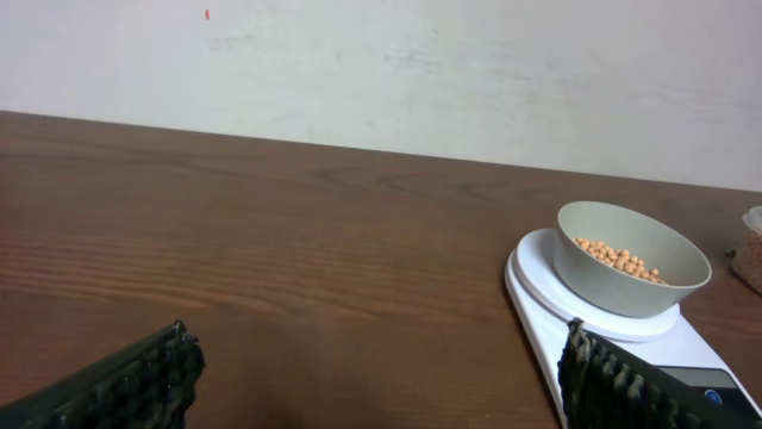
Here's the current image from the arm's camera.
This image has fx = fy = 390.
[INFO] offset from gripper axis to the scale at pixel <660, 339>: 22.7 cm right; 15.7 cm down
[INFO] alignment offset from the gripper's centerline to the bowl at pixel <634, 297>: 18.9 cm right; 11.0 cm down
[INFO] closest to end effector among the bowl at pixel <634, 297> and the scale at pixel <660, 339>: the bowl
